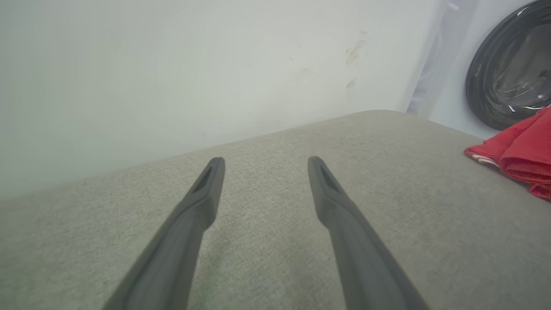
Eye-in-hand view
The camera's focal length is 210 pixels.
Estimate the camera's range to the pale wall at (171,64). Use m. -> 0.356
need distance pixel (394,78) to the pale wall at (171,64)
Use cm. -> 78.0
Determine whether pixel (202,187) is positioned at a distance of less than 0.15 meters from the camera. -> yep
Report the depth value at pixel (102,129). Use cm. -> 33.4
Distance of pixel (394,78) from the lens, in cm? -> 79.5
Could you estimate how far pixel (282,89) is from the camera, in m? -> 0.518
